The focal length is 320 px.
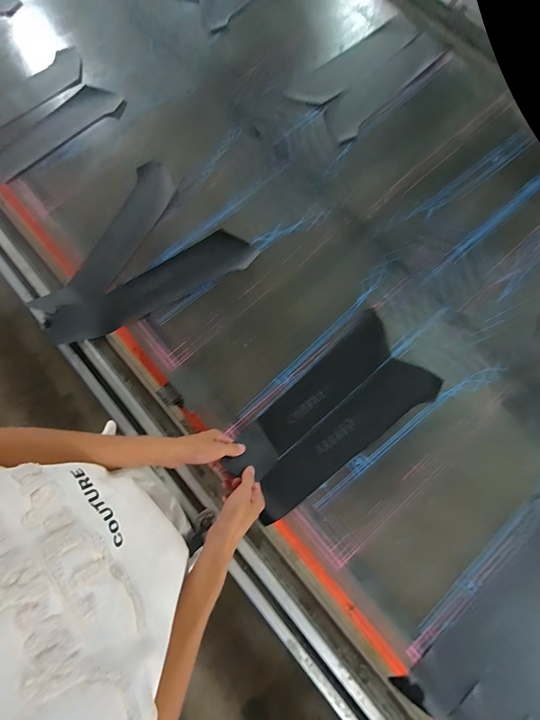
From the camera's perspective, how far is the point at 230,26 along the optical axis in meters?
0.925

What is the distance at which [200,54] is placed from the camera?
0.883 metres

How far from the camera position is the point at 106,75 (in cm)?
84.4

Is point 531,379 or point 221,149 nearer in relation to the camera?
point 531,379

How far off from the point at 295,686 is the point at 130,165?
1.752 metres

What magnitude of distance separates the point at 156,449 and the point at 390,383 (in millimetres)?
455

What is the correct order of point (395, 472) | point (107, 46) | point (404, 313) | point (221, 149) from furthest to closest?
point (107, 46) → point (221, 149) → point (404, 313) → point (395, 472)

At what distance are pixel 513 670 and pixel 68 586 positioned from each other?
73.7cm

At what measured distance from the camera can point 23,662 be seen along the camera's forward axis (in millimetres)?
204

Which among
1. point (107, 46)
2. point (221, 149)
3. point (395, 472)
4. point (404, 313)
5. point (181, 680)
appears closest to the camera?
point (181, 680)

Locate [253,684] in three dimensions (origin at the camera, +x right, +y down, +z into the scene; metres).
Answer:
(-0.060, 1.190, 1.192)

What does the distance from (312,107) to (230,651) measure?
5.769 feet

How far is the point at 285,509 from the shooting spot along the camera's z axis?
611mm

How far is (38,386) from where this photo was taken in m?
1.435

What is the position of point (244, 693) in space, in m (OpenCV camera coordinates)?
(-0.092, 1.222, 1.192)

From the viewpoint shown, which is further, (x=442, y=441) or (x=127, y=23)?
(x=127, y=23)

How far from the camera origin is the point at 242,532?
47.3cm

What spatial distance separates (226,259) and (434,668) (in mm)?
857

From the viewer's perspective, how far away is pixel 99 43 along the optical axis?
88.5cm

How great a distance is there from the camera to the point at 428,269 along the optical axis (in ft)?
2.384

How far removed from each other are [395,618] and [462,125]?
109.6cm

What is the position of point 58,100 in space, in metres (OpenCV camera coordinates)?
(-0.537, -0.659, 0.825)

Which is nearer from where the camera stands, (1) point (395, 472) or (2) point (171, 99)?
(1) point (395, 472)
